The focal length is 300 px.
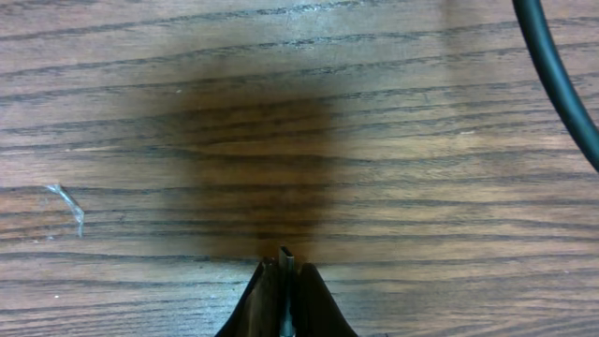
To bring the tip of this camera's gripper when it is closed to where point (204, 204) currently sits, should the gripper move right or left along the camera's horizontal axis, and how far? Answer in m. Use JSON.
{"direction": "left", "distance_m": 0.028}

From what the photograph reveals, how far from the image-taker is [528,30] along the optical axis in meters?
0.074

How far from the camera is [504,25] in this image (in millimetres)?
89

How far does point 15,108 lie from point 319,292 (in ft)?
0.317

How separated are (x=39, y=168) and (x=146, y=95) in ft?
0.127

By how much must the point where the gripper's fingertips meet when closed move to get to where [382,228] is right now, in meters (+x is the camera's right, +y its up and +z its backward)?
(0.028, 0.014, -0.005)

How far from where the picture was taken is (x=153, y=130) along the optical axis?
0.289ft

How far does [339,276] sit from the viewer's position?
10.3 centimetres

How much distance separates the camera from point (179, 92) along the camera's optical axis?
8.6 cm

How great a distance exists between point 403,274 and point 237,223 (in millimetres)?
60

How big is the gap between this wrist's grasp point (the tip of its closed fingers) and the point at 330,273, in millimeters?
14

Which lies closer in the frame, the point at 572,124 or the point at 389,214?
the point at 572,124

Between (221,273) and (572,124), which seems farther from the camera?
(221,273)

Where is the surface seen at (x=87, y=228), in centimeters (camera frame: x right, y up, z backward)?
(-6.5, -1.9, -9.3)

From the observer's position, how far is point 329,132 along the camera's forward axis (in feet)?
0.302

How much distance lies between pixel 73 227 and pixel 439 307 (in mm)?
125

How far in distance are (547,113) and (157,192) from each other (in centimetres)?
12.5

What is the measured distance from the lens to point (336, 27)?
8.5 cm

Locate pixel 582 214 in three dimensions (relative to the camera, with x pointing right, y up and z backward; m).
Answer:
(0.099, -0.017, -0.104)

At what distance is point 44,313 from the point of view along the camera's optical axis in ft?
0.323

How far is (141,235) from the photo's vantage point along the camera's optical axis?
9.5 cm

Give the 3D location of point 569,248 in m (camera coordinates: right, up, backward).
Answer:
(0.097, -0.029, -0.107)

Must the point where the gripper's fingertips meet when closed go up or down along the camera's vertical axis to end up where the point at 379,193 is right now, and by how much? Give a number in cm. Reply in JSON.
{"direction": "up", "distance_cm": 2.6}
